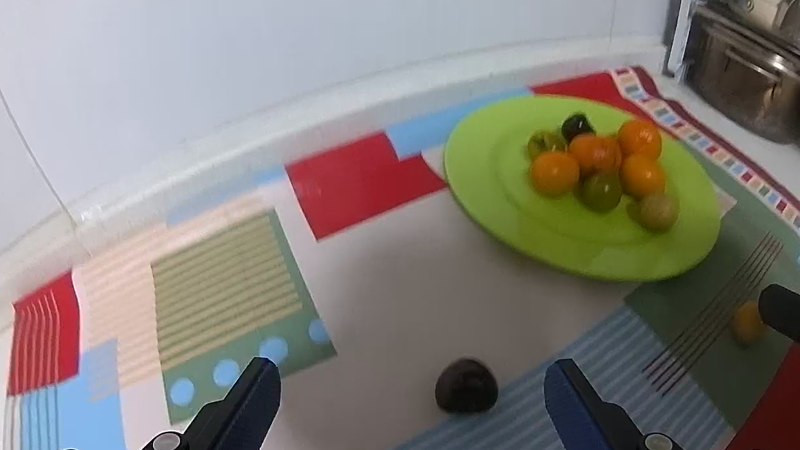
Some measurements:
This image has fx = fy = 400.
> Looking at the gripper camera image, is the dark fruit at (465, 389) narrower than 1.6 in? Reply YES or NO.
YES
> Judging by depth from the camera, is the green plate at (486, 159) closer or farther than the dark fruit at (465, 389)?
farther
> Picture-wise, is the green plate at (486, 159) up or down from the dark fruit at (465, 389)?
up
